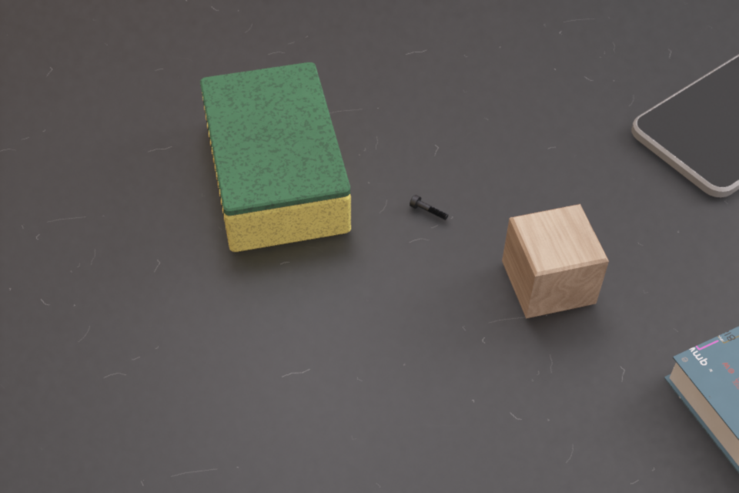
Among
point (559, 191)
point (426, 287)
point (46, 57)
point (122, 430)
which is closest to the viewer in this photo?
point (122, 430)

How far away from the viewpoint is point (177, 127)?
0.645 metres

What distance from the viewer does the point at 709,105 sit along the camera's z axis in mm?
648

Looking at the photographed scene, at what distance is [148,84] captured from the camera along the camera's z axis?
66.9 cm

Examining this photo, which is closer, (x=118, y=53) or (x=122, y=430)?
(x=122, y=430)

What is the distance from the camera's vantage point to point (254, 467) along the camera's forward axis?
502 mm

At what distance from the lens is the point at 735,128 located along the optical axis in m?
0.636

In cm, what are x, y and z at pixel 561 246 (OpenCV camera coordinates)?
(9.8, 0.0, 53.7)

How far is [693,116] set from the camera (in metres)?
0.642

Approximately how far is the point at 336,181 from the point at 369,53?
153 millimetres

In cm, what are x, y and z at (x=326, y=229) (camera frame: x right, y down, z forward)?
(-2.4, -1.0, 58.4)

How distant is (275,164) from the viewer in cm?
57.5

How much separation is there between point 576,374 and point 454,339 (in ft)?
0.214

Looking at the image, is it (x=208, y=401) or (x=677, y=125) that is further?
(x=677, y=125)

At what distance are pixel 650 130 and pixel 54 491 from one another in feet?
1.294

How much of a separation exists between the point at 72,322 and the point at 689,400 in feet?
1.050

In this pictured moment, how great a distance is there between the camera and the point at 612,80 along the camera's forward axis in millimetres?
674
